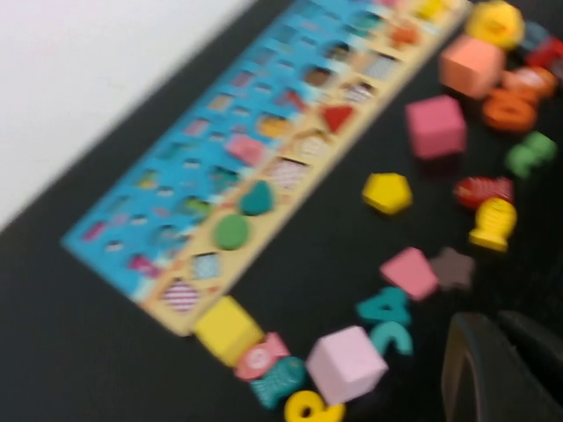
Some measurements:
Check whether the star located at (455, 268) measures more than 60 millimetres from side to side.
no
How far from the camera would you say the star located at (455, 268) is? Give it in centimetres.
42.5
